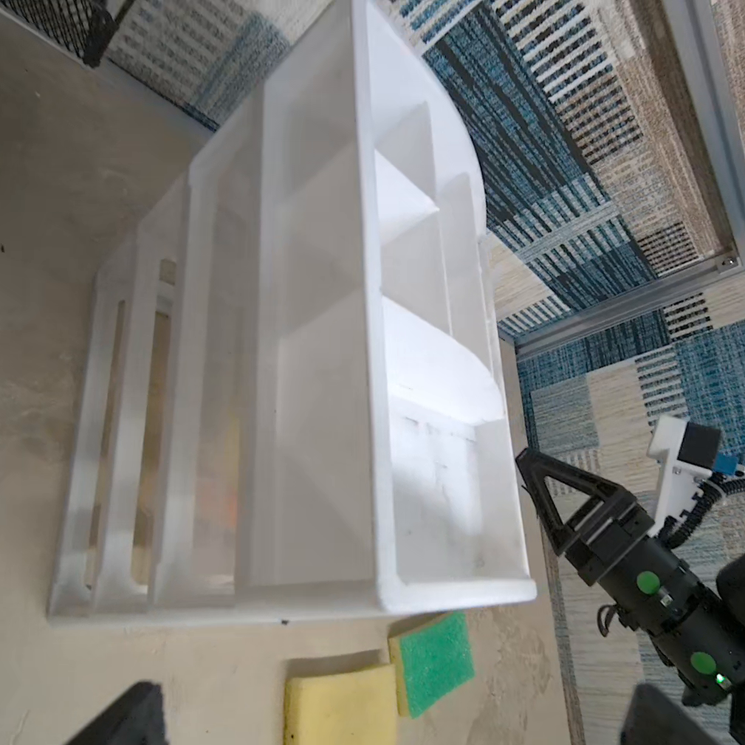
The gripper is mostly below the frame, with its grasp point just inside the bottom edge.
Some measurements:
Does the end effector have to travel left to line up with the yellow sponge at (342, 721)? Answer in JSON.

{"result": true}

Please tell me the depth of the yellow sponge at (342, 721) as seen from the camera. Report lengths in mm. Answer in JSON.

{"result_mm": 408}

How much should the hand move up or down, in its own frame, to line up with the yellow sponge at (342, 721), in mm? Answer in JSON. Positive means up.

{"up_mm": -297}

